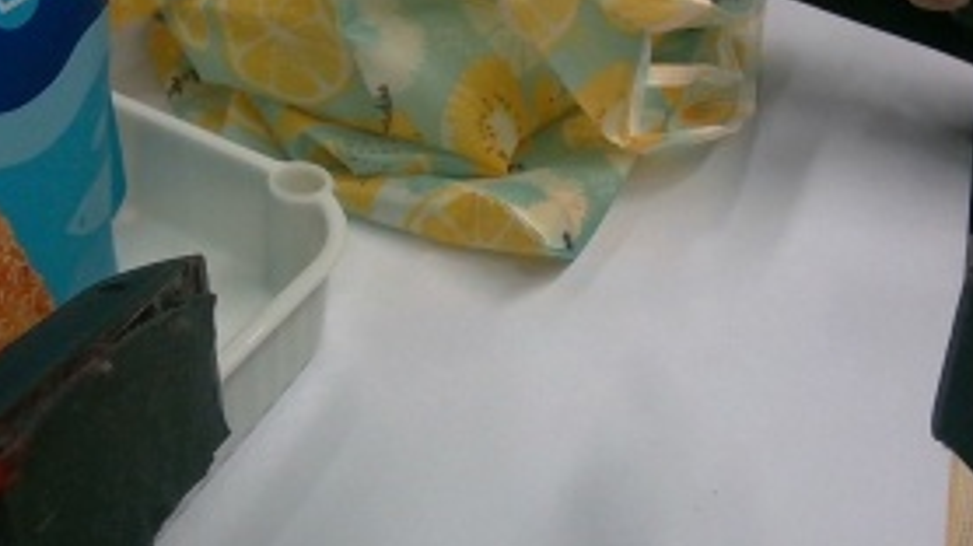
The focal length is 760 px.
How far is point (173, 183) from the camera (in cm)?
21.3
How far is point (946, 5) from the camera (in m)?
0.301
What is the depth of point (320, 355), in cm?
20.4
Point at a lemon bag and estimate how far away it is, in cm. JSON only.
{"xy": [453, 19], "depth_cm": 23.1}
